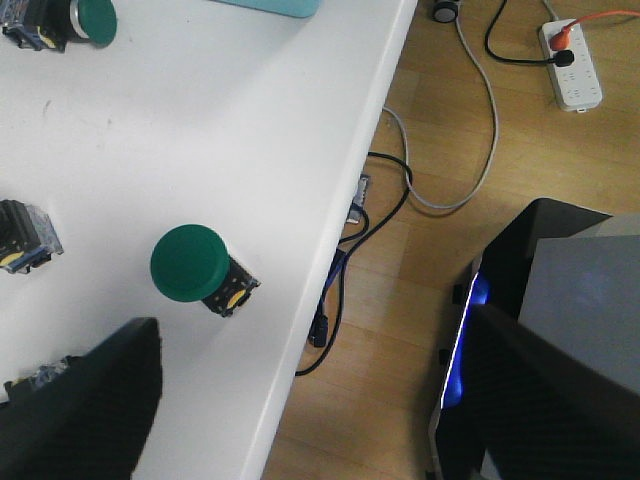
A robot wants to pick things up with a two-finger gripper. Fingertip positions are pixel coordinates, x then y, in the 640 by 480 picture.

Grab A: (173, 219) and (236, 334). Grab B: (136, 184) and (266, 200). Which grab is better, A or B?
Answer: A

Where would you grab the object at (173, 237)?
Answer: [[179, 323], [233, 222]]

